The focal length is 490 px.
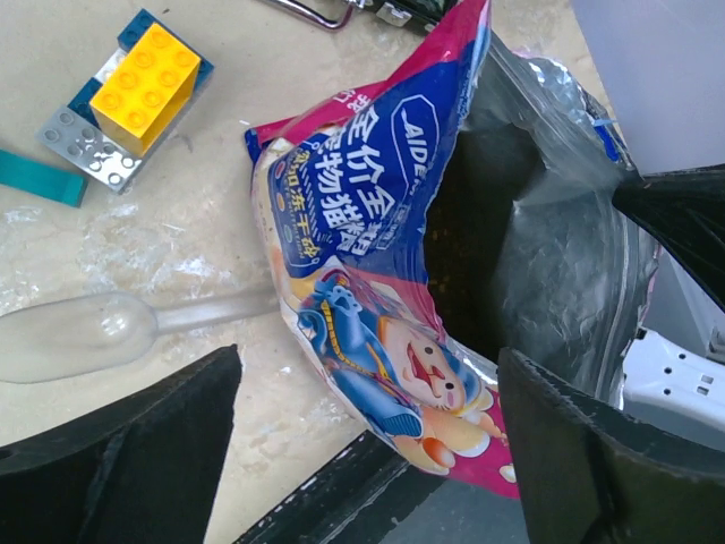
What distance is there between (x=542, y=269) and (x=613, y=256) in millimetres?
37

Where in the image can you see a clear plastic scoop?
(66, 334)

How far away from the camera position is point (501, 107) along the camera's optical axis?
0.689 ft

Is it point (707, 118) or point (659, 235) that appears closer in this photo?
point (659, 235)

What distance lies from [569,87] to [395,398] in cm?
20.5

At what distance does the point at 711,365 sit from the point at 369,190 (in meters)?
0.366

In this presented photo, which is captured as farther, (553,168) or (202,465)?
(553,168)

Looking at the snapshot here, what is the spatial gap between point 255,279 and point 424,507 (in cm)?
32.1

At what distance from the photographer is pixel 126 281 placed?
0.428 m

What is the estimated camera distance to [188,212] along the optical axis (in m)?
0.442

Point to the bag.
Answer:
(360, 261)

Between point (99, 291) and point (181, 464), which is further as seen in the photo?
point (99, 291)

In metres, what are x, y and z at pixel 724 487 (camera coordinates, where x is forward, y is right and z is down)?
(0.048, 0.038, 0.023)

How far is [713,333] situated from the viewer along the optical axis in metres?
0.711

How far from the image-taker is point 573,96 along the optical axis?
214 millimetres

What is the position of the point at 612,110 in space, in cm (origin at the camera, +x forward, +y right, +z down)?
(62.5, 33.3, -21.5)

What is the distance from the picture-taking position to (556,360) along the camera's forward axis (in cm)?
22.3

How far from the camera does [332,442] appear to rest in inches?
19.98

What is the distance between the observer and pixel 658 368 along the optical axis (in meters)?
0.419
